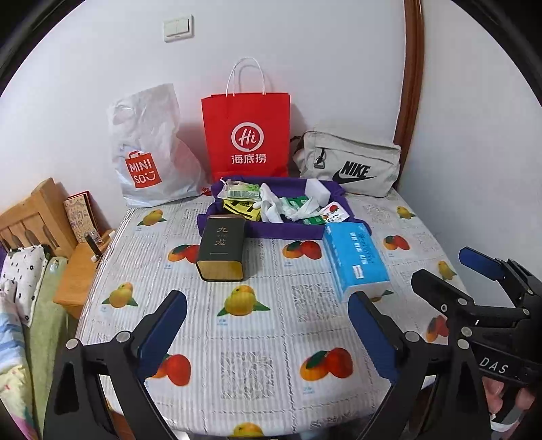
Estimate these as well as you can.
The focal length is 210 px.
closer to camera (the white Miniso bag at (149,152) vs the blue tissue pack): The blue tissue pack.
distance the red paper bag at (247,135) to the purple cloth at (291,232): 283 mm.
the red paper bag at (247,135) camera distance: 504 mm.
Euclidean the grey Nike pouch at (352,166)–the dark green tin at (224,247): 443 mm.
